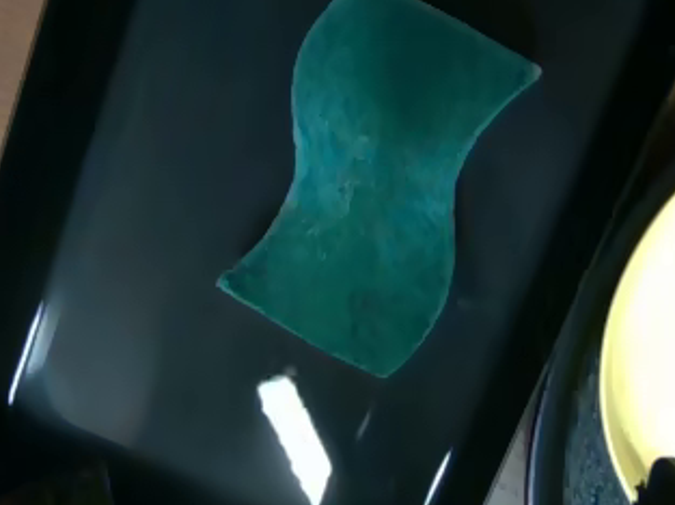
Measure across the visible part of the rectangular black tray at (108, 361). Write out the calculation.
True span ≈ 20.0 cm
Edge pixels: (11, 123), (574, 288)
Span in the image = √((574 - 11)² + (288 - 123)²) = 587 px
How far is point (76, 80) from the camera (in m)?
0.244
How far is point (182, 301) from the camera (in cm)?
26.9
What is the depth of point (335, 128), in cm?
22.9
